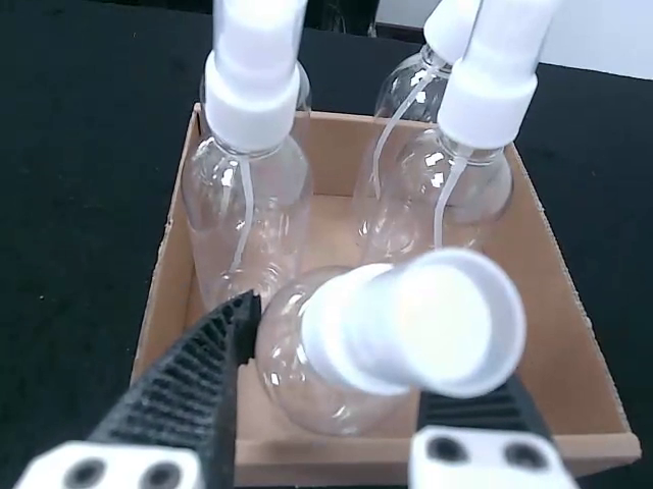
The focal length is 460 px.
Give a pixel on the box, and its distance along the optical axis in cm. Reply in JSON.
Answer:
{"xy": [571, 336], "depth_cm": 17.6}

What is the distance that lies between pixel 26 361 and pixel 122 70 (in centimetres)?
20.2

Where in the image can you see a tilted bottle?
[306,377]

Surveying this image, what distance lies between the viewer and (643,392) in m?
0.21

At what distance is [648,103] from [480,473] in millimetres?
371

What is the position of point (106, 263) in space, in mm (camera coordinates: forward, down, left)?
(222, 12, 102)

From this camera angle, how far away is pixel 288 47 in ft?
0.33

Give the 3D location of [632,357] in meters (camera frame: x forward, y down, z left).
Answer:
(0.219, 0.056, -0.147)

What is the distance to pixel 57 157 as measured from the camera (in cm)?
26.0

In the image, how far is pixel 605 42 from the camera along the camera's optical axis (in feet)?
2.62

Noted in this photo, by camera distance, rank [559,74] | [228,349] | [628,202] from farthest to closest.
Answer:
[559,74]
[628,202]
[228,349]

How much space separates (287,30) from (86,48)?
0.943 feet

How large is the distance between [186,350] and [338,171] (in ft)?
0.55

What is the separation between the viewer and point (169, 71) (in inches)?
12.41

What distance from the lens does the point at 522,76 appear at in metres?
0.12

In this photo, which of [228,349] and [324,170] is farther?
[324,170]

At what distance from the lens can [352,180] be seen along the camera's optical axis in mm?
256

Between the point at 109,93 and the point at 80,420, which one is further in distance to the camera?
the point at 109,93

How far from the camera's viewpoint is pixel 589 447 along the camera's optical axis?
14.4cm
